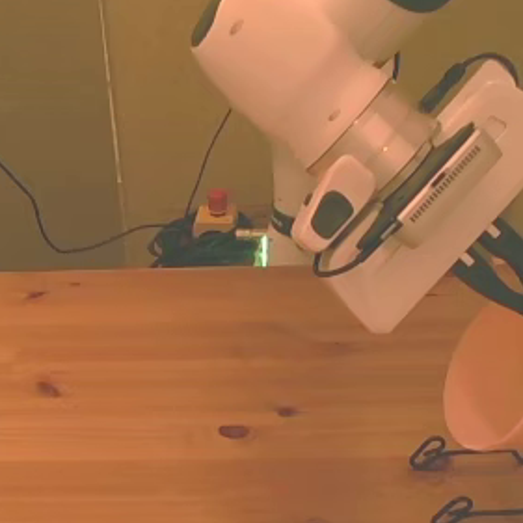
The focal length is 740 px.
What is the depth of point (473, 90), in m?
0.513
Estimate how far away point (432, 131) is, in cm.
50.2
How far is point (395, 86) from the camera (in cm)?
50.4
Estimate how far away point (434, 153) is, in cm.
51.3
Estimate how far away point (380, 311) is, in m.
0.535
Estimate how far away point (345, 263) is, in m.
0.527
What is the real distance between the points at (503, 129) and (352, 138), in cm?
11.3
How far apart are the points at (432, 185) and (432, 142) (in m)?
0.030
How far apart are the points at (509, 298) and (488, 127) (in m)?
0.124
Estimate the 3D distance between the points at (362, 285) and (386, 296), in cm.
2.0
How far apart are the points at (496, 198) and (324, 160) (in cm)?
12.7
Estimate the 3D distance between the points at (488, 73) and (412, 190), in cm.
10.4
